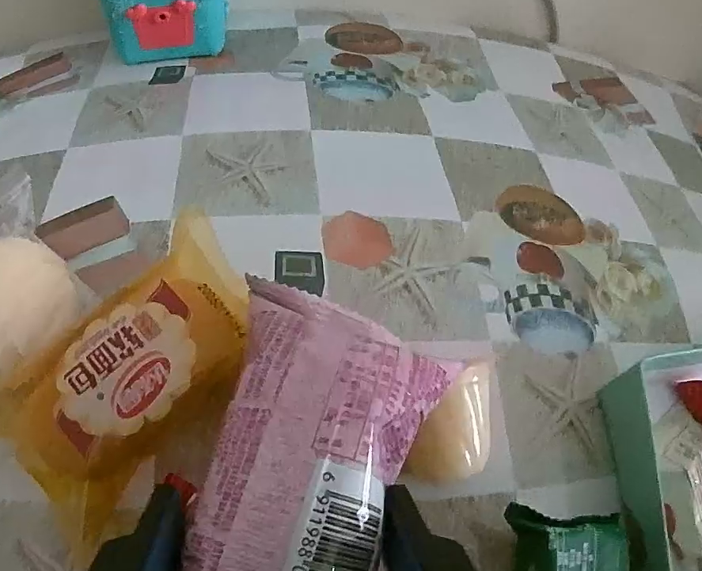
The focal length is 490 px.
distance camera the pink packet at <303, 486>
(in m) No need to be exact. Reply in plain English.
It's about 0.09 meters away.
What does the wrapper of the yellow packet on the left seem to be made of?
Thin, shiny plastic film
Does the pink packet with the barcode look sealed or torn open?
The pink packet looks sealed.
Find the distance between the surface at <0, 1> and the camera. (in m) No need to be exact. Reply in plain English.
Roughly 0.25 meters.
i need the depth for the surface at <520, 340>
(in m) No need to be exact. Reply in plain English.
Roughly 0.20 meters from the viewpoint.
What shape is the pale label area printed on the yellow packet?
It is rounded with a scalloped edge, like a flower or cloud.
